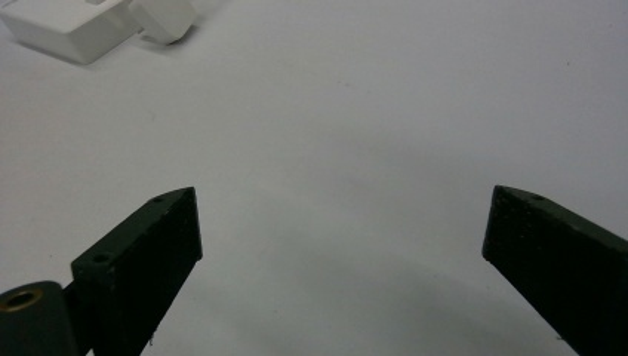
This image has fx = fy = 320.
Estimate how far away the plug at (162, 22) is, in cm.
21.9
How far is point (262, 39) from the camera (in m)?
0.235
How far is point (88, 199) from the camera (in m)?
0.159
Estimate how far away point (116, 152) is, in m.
0.177
